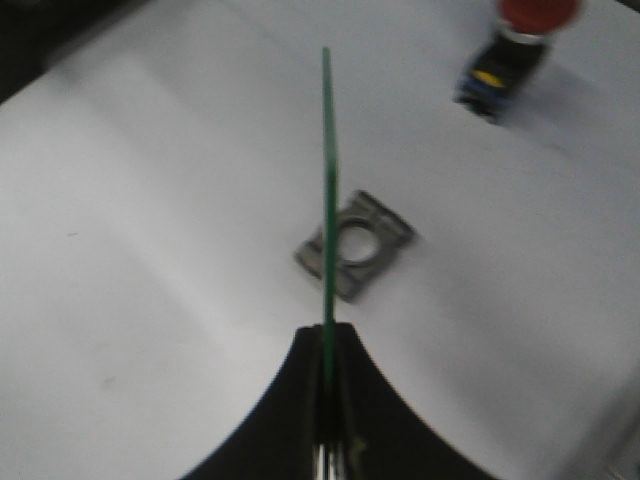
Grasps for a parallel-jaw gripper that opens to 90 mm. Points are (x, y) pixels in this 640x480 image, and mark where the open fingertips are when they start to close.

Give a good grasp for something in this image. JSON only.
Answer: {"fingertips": [[299, 304], [397, 204]]}

